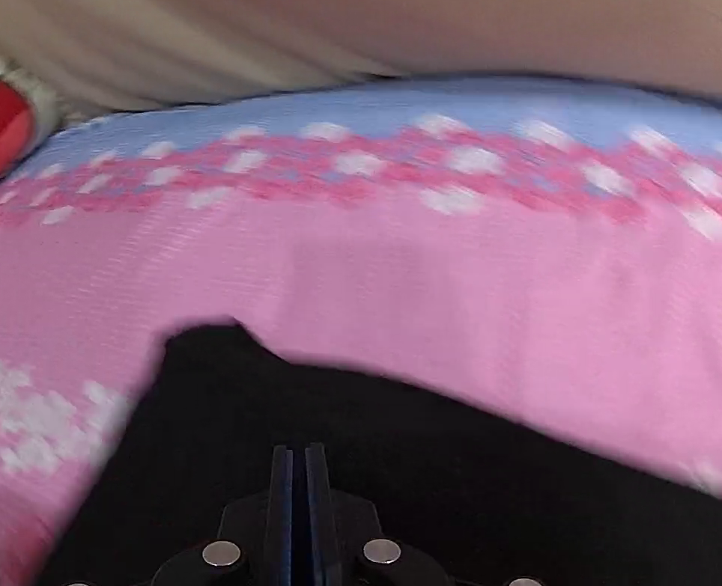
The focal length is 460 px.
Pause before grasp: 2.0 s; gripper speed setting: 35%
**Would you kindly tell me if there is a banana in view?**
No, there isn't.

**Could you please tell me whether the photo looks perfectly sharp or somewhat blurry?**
The photo looks somewhat blurry, especially in the patterned fabric.

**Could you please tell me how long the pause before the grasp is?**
2.0 s

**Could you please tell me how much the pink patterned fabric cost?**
I'm sorry, but I can't tell the fabric's price from a photo.

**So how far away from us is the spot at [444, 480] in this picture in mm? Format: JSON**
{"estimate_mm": 157}

